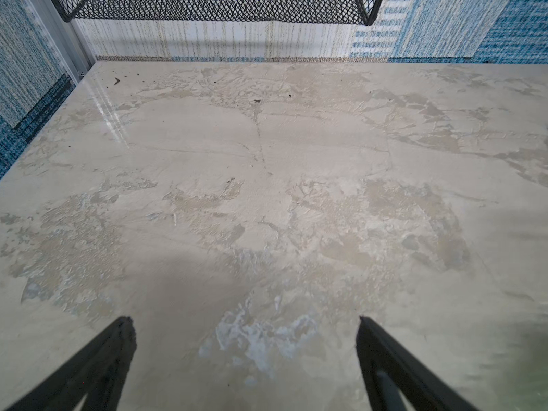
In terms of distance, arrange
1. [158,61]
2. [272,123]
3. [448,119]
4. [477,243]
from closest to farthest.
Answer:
[477,243], [272,123], [448,119], [158,61]

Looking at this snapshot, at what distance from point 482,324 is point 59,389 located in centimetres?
22.8

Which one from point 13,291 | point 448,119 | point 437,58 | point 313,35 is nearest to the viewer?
point 13,291

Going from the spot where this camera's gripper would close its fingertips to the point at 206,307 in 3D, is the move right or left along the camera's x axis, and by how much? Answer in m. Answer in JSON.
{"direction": "left", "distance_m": 0.036}

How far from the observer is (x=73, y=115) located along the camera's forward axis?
0.821ft

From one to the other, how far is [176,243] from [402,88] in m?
0.342

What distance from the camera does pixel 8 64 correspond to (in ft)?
0.782

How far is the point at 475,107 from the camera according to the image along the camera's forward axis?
316 millimetres

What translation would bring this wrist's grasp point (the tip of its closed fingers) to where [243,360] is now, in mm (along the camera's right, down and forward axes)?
(-8, 42, 47)

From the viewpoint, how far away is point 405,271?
18.7cm

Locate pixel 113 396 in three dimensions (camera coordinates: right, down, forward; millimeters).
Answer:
(-62, 69, 83)

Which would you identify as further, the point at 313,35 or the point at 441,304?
the point at 313,35

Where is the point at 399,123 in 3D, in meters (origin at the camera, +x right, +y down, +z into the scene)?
(0.144, -0.090, 0.287)

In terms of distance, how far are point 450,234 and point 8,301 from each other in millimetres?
340

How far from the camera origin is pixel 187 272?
0.548 ft

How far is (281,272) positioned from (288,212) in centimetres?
5.0

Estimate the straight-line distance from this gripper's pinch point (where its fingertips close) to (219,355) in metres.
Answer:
0.065

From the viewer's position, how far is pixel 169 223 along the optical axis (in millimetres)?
187

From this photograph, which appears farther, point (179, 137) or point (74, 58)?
point (74, 58)

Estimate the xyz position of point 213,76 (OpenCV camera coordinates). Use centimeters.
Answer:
(-8.8, -17.5, 31.8)

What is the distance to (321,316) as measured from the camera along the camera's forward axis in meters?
0.162

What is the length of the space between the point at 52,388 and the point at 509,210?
1.050 ft

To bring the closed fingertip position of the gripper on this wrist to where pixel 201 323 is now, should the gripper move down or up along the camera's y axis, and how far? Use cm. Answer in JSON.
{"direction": "down", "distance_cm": 2.6}

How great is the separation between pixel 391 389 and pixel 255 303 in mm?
99

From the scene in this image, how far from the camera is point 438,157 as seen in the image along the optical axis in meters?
0.260

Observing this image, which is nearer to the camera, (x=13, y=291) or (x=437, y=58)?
(x=13, y=291)

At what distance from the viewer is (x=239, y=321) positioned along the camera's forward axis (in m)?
0.154
